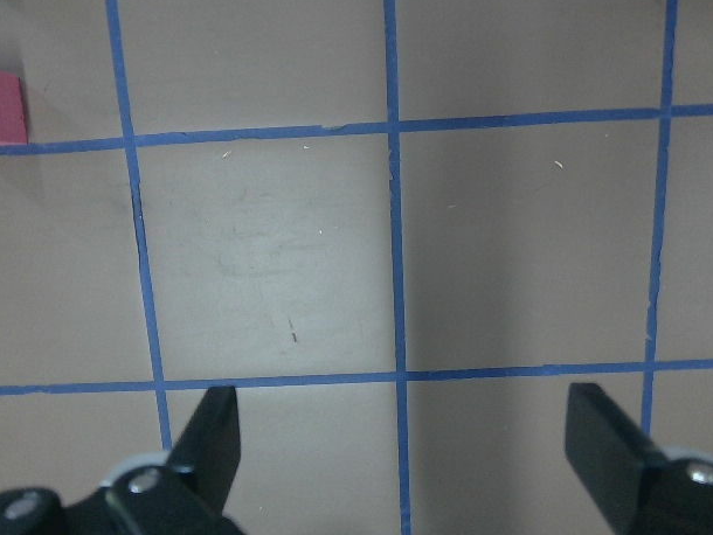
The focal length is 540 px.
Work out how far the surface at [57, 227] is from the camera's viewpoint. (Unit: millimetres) 502 mm.
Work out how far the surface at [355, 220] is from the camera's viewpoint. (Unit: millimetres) 497 mm.
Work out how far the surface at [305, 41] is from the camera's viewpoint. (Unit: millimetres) 473 mm.
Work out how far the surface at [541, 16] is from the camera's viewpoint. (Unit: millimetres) 470 mm.
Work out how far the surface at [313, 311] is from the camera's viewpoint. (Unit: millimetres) 510 mm.
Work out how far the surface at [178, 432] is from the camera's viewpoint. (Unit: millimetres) 529 mm.
